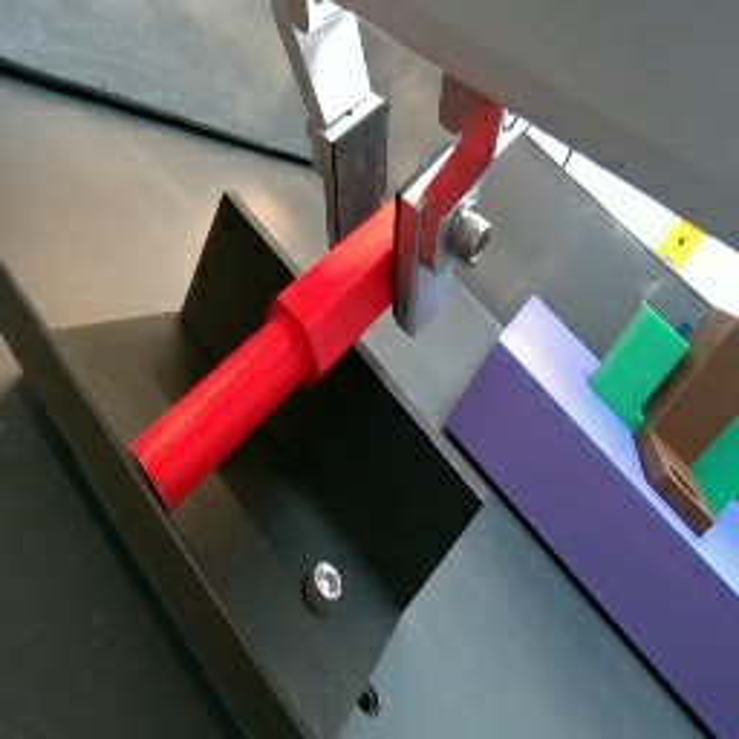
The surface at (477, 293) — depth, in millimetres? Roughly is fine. 535
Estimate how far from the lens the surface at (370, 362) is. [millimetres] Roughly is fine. 145
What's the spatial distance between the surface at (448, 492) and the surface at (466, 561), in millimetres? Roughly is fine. 76
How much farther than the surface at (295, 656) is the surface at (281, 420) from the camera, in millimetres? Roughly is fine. 44
